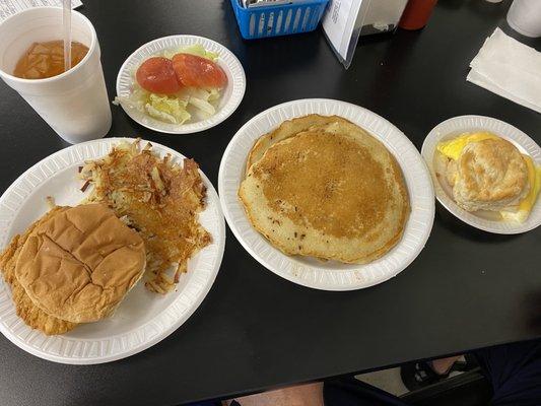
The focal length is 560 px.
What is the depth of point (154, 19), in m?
0.715
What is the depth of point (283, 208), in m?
0.561
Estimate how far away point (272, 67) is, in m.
0.700
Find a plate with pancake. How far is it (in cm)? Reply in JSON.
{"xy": [326, 194], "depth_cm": 57.1}
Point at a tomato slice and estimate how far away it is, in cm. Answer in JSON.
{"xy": [198, 71], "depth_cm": 64.0}
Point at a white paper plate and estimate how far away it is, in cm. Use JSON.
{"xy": [310, 265], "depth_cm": 55.1}
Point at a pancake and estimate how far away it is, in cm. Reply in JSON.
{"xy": [328, 195], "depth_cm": 57.1}
